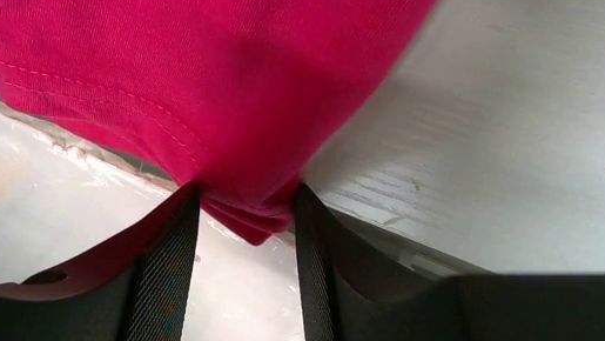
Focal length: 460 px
Question: How far must you still advance to be level with the pink cloth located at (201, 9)?
1. 2.3 cm
2. 4.6 cm
3. 1.2 cm
4. 9.3 cm
Answer: 3.

Question: Give the horizontal offset in the image from the fingertips to the pink cloth.
Answer: Left by 0.9 cm.

